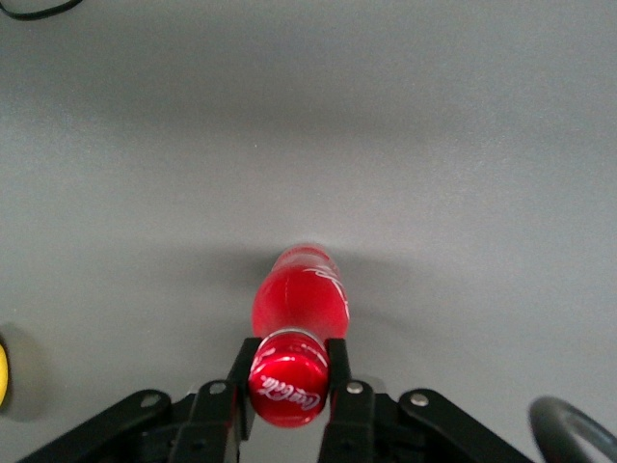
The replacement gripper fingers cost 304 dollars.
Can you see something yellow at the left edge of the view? Yes, partly in view.
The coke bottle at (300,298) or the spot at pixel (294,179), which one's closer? the coke bottle at (300,298)
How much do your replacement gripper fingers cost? They cost 304 dollars.
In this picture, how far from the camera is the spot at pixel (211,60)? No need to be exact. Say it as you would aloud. eleven inches
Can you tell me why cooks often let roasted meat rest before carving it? Resting helps the meat hold on to its juices when it is cut.
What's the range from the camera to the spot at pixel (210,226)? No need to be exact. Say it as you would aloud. twelve inches
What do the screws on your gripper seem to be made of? Shiny metal.
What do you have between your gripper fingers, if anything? I have a red Coca-Cola bottle between my gripper fingers.
